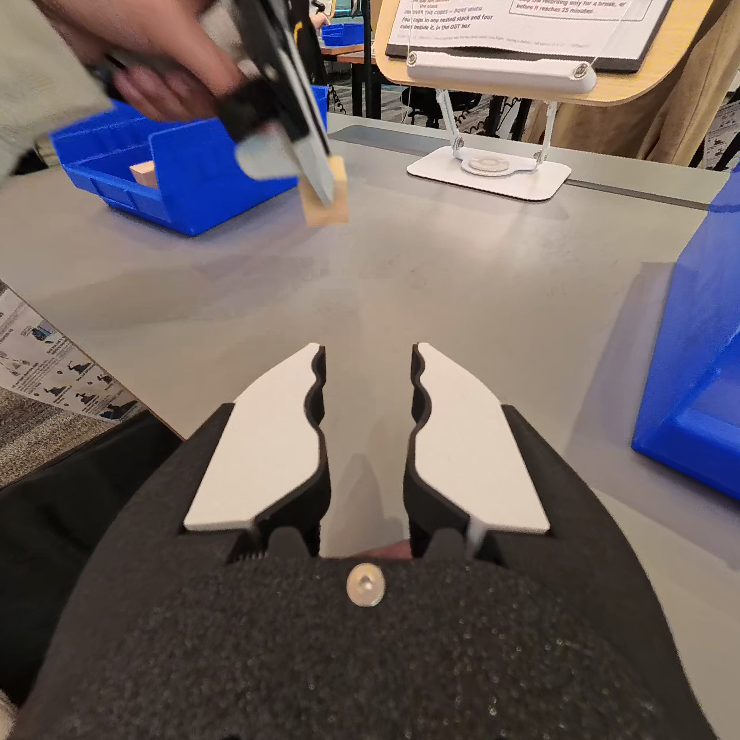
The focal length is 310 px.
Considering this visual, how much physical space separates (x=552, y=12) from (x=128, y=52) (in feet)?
1.301

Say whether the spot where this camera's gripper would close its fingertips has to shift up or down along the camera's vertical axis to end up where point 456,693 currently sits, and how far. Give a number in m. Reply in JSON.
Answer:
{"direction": "down", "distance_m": 0.050}

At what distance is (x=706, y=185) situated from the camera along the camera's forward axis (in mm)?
449

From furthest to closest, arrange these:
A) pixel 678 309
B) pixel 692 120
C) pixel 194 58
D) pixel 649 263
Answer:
pixel 692 120 → pixel 649 263 → pixel 678 309 → pixel 194 58

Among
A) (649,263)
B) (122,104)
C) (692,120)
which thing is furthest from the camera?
(692,120)

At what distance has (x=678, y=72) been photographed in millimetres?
1097

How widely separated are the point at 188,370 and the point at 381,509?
0.574ft

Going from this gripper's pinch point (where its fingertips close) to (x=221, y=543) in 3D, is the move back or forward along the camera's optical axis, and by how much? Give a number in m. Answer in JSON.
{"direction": "back", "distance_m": 0.085}

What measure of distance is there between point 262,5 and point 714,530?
0.360 meters

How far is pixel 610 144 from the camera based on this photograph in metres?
1.318

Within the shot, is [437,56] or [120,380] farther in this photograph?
[437,56]

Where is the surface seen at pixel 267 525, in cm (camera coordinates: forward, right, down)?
(6.3, -2.1, 3.2)

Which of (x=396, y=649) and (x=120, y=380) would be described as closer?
(x=396, y=649)

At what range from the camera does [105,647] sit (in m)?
0.046

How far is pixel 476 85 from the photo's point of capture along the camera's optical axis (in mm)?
365

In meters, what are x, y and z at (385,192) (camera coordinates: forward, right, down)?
(0.453, 0.023, -0.259)

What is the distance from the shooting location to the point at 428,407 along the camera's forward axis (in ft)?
0.301

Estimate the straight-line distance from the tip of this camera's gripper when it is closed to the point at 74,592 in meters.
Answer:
0.114

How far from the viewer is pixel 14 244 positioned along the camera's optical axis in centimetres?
36.2

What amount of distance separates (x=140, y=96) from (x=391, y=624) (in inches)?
11.91

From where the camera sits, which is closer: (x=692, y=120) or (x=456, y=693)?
(x=456, y=693)

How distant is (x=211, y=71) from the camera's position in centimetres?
18.1

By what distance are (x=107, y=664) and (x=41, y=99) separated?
0.938ft

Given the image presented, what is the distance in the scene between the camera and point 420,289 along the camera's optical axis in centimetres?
29.9

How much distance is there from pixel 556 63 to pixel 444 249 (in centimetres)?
20.8

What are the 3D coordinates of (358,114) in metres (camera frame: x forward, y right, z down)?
(2.774, -0.102, -2.282)

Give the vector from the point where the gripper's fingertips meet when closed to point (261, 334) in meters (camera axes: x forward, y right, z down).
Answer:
(0.116, -0.090, -0.020)
